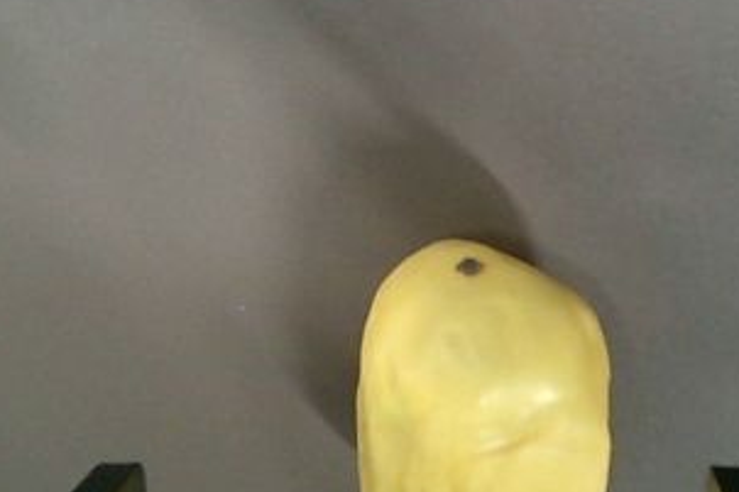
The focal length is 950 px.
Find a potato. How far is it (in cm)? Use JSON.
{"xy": [485, 432], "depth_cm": 16.0}
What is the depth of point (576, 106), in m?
0.20
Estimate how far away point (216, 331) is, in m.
0.22
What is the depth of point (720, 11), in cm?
18.7
